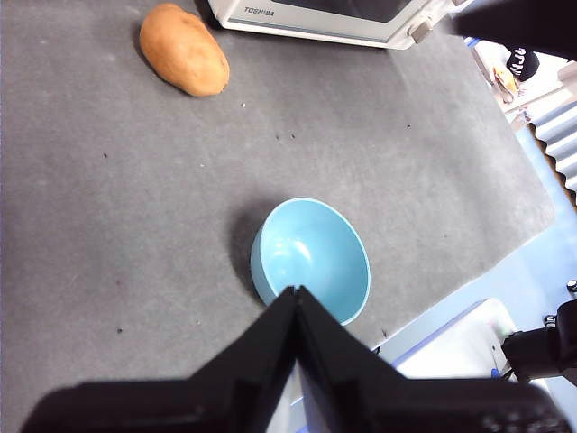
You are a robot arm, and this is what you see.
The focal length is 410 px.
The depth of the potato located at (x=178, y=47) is 38.1 centimetres.
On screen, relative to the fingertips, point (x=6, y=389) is lower.
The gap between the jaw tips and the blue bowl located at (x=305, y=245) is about 29.3 centimetres.
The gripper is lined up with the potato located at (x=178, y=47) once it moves 10.9 centimetres to the left and 8.5 centimetres up.
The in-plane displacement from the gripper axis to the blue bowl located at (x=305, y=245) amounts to 0.9 centimetres to the right and 10.2 centimetres down.
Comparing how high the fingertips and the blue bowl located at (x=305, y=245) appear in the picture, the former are lower.
